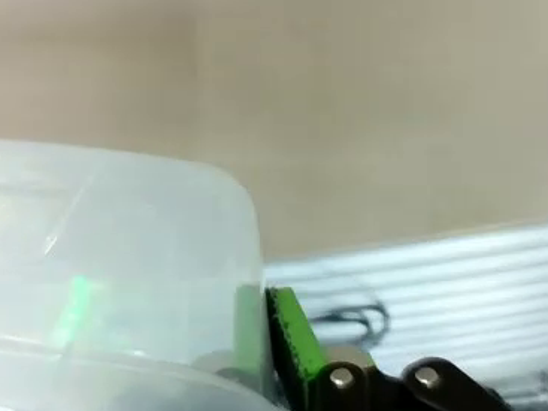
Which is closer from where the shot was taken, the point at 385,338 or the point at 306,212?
the point at 306,212

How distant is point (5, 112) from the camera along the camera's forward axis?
0.750 ft

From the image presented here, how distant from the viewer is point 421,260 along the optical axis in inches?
20.17

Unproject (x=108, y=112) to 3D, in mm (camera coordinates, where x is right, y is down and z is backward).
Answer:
(-72, -40, -228)

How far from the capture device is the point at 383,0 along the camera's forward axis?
18.5 cm

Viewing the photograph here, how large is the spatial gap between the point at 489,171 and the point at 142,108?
0.528 ft

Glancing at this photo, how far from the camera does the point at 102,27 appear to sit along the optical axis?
197 millimetres

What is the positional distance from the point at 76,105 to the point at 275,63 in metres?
0.09

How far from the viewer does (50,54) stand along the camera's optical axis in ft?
0.67

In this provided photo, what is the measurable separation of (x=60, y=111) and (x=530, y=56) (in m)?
0.20

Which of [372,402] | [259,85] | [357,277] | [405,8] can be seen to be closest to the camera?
[372,402]

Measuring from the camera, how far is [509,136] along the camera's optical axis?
8.96 inches

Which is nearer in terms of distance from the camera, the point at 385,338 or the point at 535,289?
the point at 535,289

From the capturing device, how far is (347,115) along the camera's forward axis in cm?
22.5

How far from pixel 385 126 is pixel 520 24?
0.07 m

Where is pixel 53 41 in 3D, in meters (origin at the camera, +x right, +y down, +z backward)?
(-0.089, -0.066, -0.201)

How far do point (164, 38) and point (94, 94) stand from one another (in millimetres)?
44

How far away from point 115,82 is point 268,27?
0.224 ft

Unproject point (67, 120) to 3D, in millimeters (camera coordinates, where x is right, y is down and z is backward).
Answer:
(-93, -38, -231)

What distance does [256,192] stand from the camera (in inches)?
10.23

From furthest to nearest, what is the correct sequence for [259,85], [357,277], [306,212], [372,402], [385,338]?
[385,338] → [357,277] → [306,212] → [259,85] → [372,402]

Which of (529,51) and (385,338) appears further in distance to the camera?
(385,338)

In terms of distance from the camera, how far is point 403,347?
0.63 metres
